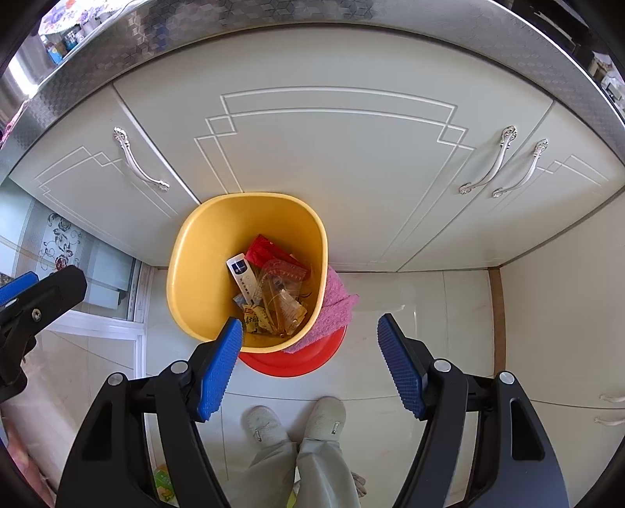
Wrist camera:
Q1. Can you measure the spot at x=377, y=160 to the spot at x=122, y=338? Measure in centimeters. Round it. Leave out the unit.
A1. 94

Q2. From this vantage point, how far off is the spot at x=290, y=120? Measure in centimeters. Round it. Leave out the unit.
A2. 20

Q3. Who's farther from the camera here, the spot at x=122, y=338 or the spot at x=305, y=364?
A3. spot at x=122, y=338

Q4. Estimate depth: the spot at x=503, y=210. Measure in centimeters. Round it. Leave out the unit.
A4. 32

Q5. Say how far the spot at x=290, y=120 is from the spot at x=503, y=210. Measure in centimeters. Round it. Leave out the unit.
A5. 38

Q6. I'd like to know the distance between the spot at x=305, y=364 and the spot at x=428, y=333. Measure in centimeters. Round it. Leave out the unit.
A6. 46

